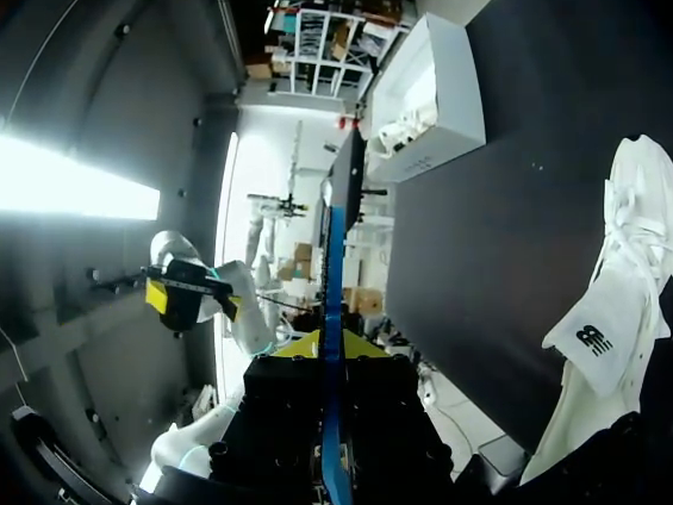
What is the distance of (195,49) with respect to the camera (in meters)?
2.56

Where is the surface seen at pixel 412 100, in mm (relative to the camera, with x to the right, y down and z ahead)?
(219, -428, 599)

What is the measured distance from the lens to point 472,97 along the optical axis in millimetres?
322

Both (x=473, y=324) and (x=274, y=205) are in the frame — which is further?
(x=274, y=205)

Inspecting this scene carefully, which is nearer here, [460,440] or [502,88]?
[502,88]

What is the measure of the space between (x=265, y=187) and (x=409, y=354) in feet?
12.86

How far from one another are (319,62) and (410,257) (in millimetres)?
3903

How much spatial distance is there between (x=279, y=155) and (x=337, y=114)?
1.42 metres

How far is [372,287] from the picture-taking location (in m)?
3.28

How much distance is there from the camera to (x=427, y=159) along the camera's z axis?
464 millimetres

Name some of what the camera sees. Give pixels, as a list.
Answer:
- shoe (617,281)
- insole (334,259)

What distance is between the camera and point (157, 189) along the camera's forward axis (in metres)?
1.95

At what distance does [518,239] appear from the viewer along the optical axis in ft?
0.90

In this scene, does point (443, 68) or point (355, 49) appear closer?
point (443, 68)

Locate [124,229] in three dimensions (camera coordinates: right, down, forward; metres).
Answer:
(-2.791, -0.271, 2.447)

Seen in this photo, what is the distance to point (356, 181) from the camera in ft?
5.00

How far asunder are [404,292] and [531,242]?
404 mm

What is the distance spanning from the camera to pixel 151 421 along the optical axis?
8.872ft
